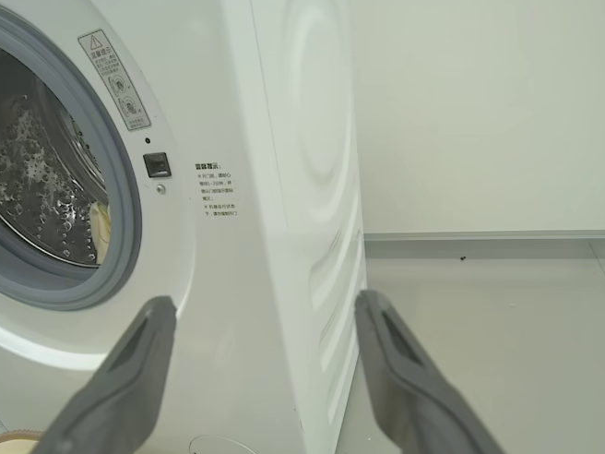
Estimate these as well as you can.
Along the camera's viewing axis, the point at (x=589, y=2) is 32.5 in out.
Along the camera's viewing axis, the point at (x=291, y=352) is 17.5 in out.
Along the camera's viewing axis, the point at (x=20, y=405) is 24.5 in out.
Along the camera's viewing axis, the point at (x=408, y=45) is 35.2 in out.
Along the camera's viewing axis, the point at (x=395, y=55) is 35.6 in out.
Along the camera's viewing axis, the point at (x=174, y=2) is 12.3 in out.
